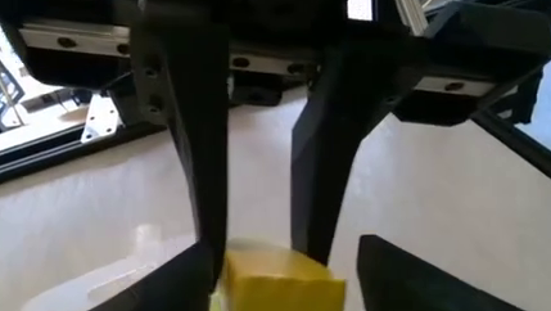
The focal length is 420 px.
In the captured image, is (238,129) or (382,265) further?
(238,129)

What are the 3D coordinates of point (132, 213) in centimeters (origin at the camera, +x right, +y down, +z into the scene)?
(-15.6, 6.4, 43.7)

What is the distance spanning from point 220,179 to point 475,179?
332 mm

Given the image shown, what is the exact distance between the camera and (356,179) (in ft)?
1.371

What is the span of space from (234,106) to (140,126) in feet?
0.432

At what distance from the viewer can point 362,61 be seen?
12.9cm

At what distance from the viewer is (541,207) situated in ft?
1.148

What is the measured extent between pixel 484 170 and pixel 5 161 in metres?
0.613

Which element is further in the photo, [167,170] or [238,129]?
[238,129]

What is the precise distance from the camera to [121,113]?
56.3 centimetres

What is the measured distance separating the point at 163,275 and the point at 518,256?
1.035 feet

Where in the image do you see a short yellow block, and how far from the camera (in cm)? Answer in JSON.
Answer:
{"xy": [285, 302], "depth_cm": 9.0}

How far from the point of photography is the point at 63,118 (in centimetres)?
64.1

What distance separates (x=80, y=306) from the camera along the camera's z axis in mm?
257

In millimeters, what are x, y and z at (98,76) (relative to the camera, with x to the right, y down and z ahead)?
(-70, -31, 159)

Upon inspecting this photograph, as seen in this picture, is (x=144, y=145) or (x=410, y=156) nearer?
(x=410, y=156)

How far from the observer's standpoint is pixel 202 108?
12.0 cm

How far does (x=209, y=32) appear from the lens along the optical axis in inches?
4.69
